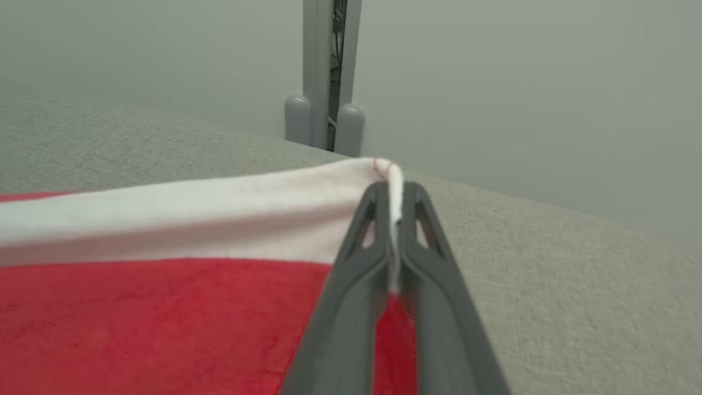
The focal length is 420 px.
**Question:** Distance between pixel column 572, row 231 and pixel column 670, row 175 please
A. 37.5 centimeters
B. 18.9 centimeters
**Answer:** A. 37.5 centimeters

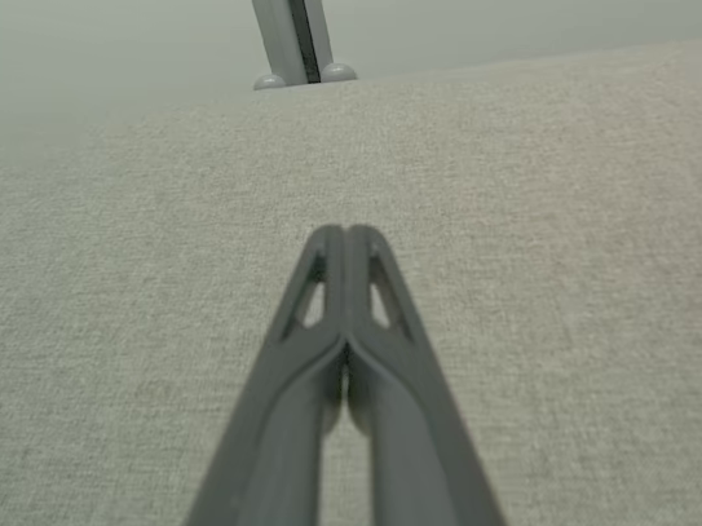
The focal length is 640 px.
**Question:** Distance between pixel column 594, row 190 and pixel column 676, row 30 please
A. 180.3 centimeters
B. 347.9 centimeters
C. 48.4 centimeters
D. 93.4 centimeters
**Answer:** C. 48.4 centimeters

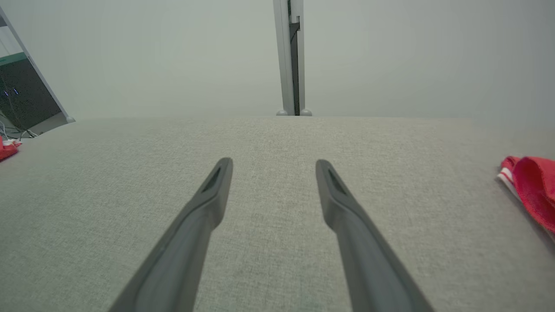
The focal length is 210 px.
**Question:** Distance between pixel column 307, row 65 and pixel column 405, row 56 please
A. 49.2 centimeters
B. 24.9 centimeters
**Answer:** B. 24.9 centimeters

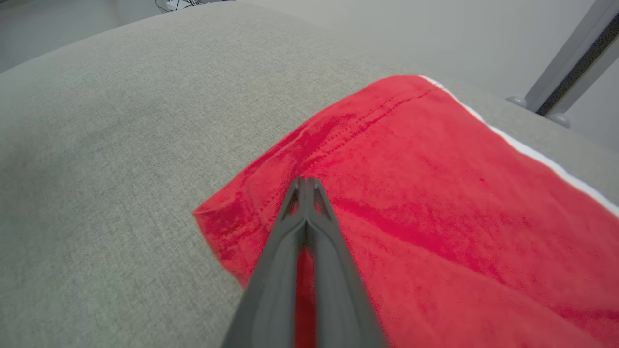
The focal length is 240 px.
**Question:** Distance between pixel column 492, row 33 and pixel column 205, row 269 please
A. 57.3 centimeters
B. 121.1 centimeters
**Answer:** A. 57.3 centimeters

